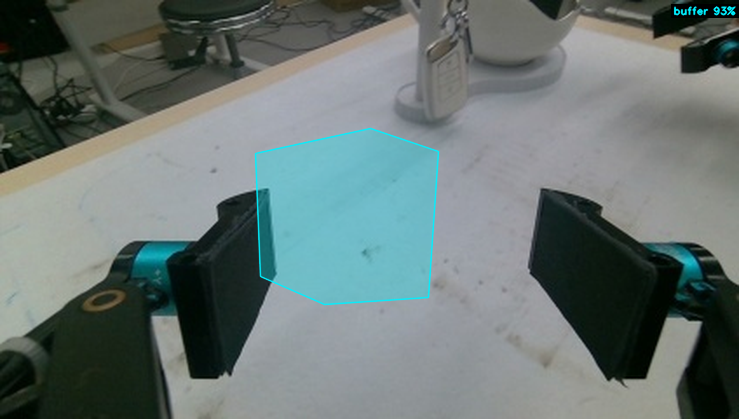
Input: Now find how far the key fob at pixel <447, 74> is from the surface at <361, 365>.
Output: 24.7 cm.
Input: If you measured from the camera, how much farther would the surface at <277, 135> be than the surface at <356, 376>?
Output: 15.7 cm.
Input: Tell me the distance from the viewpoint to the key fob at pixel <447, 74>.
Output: 32.6 cm.
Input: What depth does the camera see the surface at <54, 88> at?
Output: 164.6 cm.
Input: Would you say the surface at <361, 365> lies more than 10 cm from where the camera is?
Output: Yes.
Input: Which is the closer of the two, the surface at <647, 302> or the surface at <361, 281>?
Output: The surface at <647, 302>.
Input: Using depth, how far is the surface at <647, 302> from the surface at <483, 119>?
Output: 31.7 cm.
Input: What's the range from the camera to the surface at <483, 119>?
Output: 36.2 cm.
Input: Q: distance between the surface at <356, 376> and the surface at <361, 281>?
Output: 5.7 cm.
